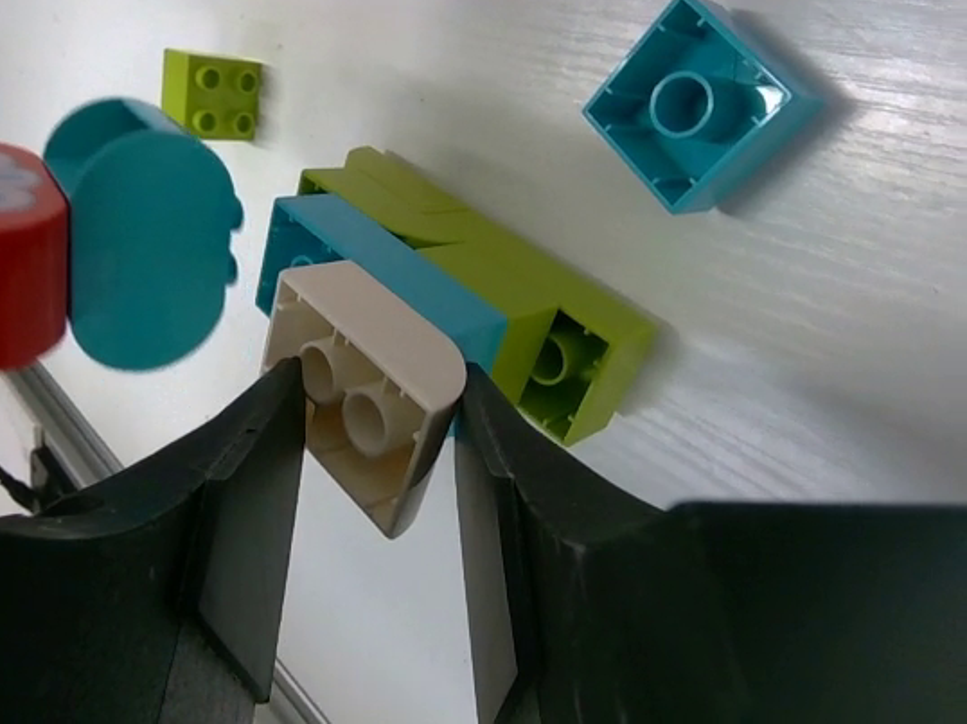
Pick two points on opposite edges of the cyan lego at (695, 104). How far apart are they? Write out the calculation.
True size ~ 3.5 cm
Opposite edges: (636, 45), (758, 167)
Apparent size = sqrt((758 - 636)**2 + (167 - 45)**2) = 173 px
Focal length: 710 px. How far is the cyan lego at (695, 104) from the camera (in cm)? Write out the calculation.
Distance from the camera = focal length * true size / apparent size = 710 * 3.5 / 173 = 14.4 cm
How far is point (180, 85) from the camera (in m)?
0.262
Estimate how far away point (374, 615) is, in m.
0.265
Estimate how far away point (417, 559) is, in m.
0.244
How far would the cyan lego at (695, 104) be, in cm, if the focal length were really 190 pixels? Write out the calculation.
Distance from the camera = focal length * true size / apparent size = 190 * 3.5 / 173 = 3.8 cm
